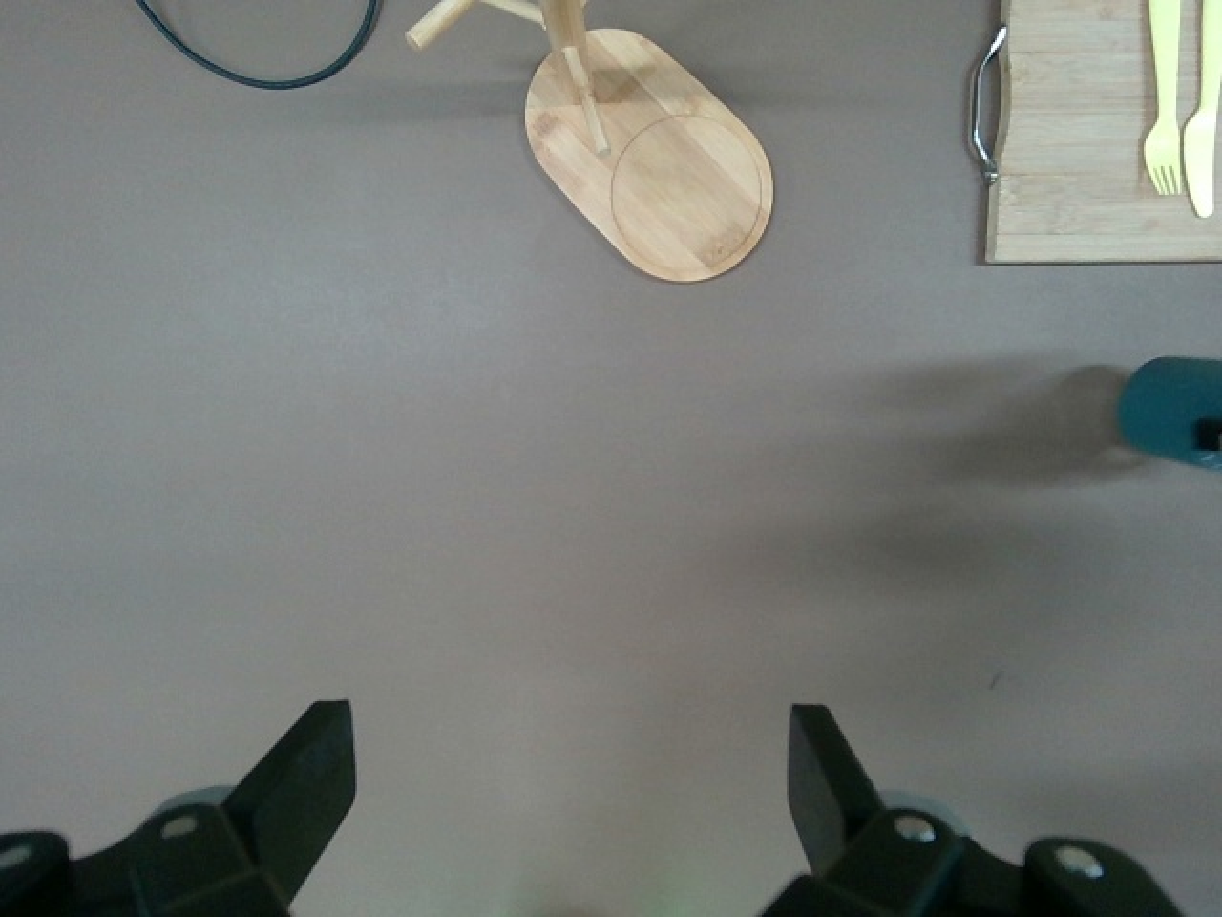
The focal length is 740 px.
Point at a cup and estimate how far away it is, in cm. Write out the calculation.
Position in the image: (1169, 404)
Edge pixels: (1168, 358), (1168, 459)
Size in the image = 459 − 358 = 101 px
Physical size ≈ 8.1 cm
Depth = focal length × physical size / size in the image = 740 × 8.1 / 101 = 59.3 cm
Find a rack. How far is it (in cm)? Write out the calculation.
Position in the image: (661, 163)
Edge pixels: (546, 174), (667, 54)
Size in the image = √((667 − 546)² + (174 − 54)²) = 170 px
Physical size ≈ 13.1 cm
Depth = focal length × physical size / size in the image = 740 × 13.1 / 170 = 57.0 cm
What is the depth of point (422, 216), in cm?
60.4
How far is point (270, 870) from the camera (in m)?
0.119
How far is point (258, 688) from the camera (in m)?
0.667
